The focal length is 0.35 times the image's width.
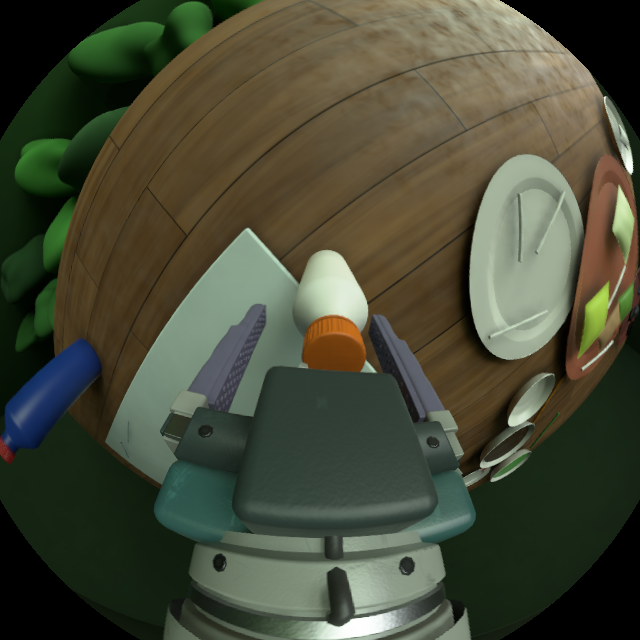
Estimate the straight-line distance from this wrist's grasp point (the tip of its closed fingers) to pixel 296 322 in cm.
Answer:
3.7

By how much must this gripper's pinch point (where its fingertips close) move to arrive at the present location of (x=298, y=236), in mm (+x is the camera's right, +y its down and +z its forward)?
(-23, -94, 71)

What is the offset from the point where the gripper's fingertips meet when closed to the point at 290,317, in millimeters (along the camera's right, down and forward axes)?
(-35, -2, 101)

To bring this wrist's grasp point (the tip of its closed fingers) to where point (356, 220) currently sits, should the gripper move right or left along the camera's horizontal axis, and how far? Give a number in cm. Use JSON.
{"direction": "right", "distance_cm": 4.2}

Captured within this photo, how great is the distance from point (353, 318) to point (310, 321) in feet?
0.08

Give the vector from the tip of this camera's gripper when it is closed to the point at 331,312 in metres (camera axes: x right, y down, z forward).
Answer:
(0.007, -0.003, -0.056)

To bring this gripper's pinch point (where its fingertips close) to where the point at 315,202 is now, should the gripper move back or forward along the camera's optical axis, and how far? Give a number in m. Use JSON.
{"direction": "forward", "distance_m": 0.054}

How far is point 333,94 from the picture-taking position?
6.32 inches

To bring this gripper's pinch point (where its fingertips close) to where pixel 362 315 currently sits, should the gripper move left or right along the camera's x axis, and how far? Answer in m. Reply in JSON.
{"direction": "right", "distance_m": 0.026}

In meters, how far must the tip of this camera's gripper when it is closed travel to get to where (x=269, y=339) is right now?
0.13

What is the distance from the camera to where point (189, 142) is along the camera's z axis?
18.0 centimetres

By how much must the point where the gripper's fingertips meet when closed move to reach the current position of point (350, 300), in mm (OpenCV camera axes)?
(18, -10, -47)

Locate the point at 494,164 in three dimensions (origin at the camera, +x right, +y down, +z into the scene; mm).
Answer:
(239, -213, 181)

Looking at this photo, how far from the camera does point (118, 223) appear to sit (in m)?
0.22

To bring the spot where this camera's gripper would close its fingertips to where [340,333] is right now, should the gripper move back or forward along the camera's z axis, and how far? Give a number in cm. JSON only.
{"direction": "back", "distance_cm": 8.1}

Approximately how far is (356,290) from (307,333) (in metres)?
0.04

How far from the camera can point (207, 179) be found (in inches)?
8.08

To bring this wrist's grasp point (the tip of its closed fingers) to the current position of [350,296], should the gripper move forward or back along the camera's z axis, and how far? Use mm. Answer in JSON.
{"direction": "back", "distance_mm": 46}

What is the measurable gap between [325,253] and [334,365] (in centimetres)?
15.0

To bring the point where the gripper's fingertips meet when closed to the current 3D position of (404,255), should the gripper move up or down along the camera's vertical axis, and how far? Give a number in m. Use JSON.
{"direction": "up", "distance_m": 0.077}
